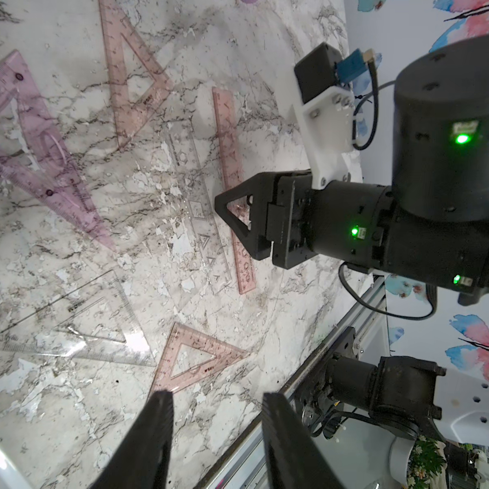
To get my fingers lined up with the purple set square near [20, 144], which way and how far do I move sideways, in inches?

left: 4.9 inches

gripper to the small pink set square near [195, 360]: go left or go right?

left

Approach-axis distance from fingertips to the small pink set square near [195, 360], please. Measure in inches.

~5.2 inches

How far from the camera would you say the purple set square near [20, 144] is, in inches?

~6.8 inches

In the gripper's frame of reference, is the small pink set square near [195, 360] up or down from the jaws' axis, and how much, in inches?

down: 4.9 inches

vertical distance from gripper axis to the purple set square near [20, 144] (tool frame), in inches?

up: 2.6 inches

